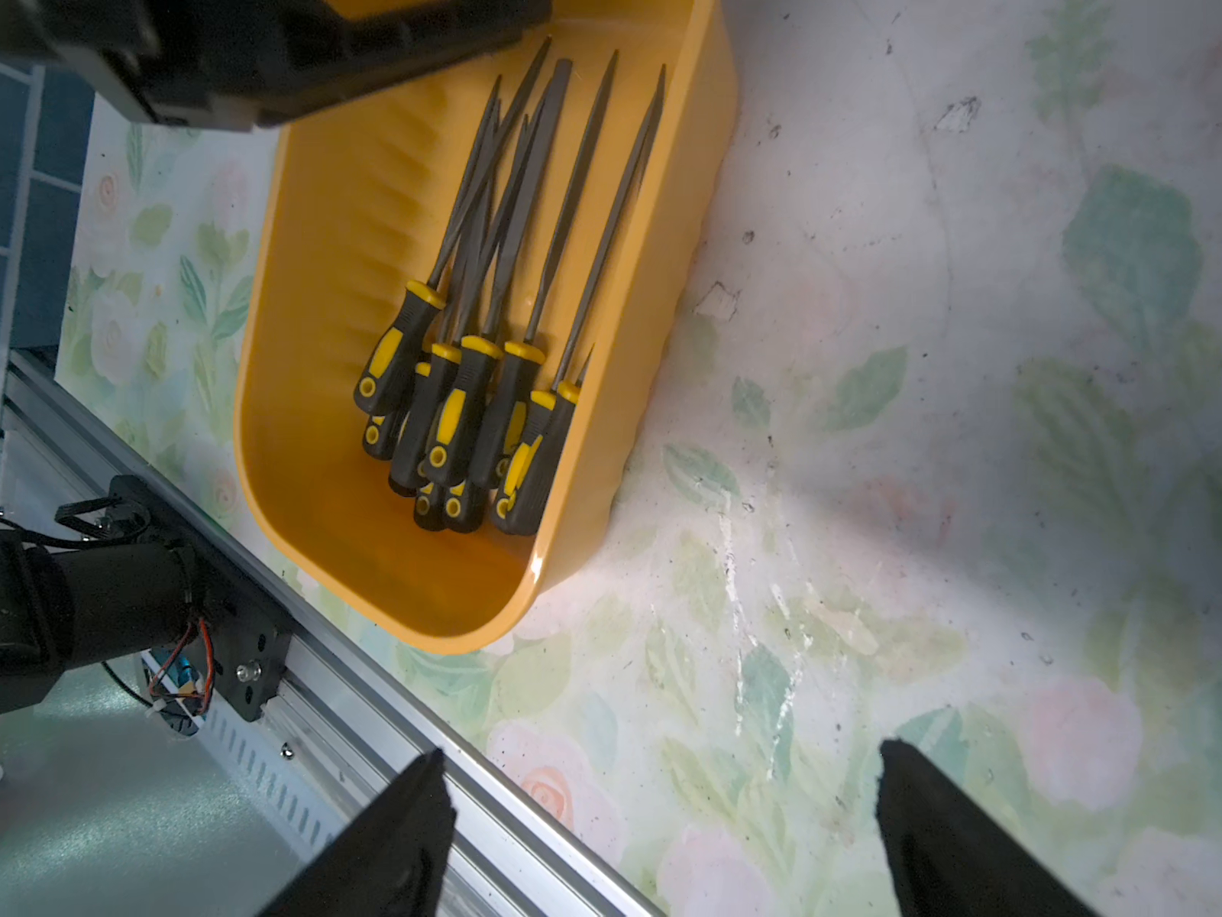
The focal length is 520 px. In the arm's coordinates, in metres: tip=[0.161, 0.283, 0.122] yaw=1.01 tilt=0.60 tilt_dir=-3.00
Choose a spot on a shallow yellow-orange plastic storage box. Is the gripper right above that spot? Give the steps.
Shallow yellow-orange plastic storage box: at (371, 160)
Spot straight below the gripper: (767, 608)
Gap right in the picture ≈ -0.156 m
Gap up in the picture ≈ 0.168 m
Picture right, in the arm's axes = (cos(yaw), sin(yaw)) = (cos(1.01), sin(1.01)) = (0.532, 0.847)
Picture up, in the arm's axes = (-sin(yaw), cos(yaw)) = (-0.847, 0.532)
Move = gap right × picture right + gap up × picture up = -0.156 × (0.532, 0.847) + 0.168 × (-0.847, 0.532) = (-0.225, -0.043) m
Goal = tip + move = (0.161, 0.283) + (-0.225, -0.043) = (-0.064, 0.240) m
Distance to move = √((-0.225)² + (-0.043)²) = 0.229 m
Lined up (within 0.02 m)? 0.229 ≥ 0.02, so no
